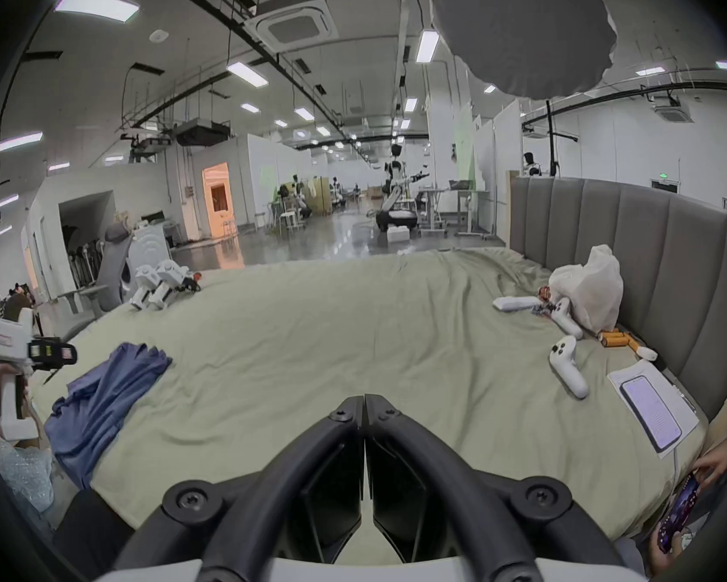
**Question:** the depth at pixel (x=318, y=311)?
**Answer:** About 660 millimetres from the camera.

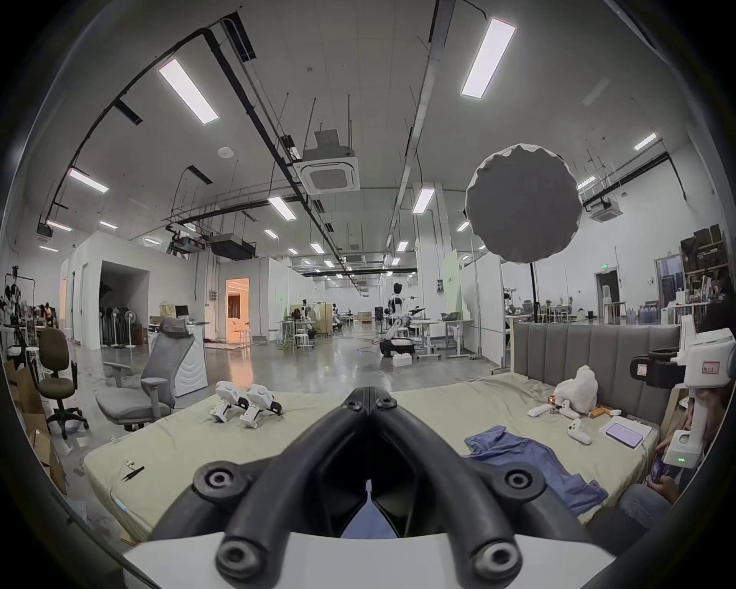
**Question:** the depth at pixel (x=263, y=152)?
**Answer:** About 4319 millimetres from the camera.

